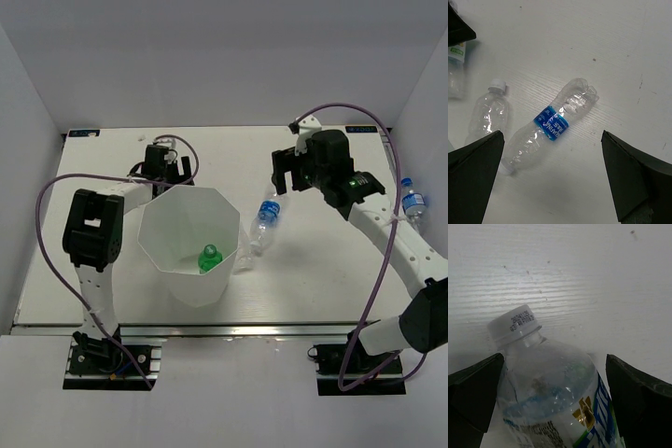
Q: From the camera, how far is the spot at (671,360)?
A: around 19.9 centimeters
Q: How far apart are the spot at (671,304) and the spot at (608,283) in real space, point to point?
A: around 7.7 centimeters
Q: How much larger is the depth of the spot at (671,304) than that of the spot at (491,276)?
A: around 4.7 centimeters
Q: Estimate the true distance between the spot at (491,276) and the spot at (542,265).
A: around 4.3 centimeters
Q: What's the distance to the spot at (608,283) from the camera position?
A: around 17.1 centimeters
